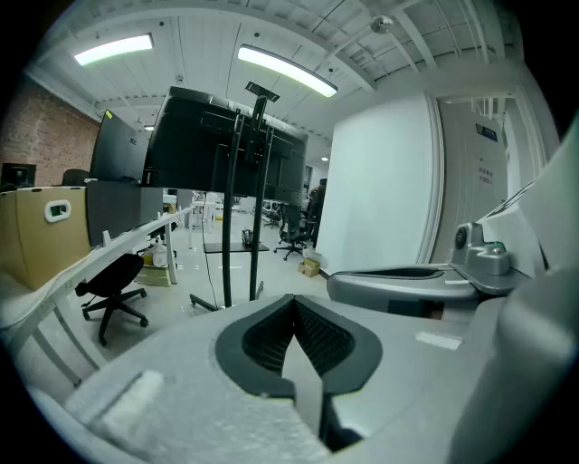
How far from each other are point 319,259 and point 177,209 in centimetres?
192.2

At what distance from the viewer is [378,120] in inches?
45.65

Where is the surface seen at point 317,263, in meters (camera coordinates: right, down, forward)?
(0.389, 0.502, 1.931)

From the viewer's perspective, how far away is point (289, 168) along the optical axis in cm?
105.3

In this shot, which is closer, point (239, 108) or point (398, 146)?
point (239, 108)

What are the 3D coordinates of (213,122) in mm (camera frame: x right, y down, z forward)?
(-446, -613, 607)

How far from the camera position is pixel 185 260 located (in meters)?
1.62

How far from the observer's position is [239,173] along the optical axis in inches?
31.28

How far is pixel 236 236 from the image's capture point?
10.387ft

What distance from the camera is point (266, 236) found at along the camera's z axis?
3.54 meters

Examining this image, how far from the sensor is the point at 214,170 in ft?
2.35

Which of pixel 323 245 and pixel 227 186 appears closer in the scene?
pixel 227 186

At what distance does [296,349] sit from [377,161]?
1876mm

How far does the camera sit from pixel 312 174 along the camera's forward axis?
4297mm

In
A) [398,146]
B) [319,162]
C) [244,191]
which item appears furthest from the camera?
[319,162]

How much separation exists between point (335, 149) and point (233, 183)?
168.8 cm

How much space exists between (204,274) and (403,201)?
2.27 meters
